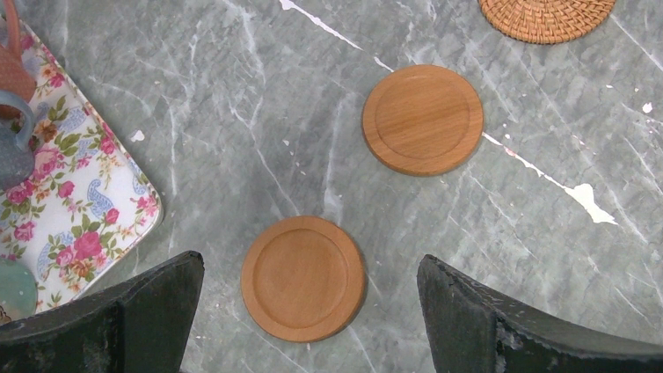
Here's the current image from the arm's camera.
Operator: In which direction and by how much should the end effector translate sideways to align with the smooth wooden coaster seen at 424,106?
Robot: 8.1 centimeters to the right
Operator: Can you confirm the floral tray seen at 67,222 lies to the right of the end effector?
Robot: No
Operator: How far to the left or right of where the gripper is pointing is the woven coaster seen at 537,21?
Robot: 17.0 centimeters to the right
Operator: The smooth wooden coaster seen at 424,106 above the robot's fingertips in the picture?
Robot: Yes
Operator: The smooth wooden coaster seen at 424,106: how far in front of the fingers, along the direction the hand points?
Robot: 16.6 centimeters
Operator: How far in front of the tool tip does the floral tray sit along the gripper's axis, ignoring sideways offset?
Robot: 11.3 centimeters
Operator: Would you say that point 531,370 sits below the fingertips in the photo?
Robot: Yes
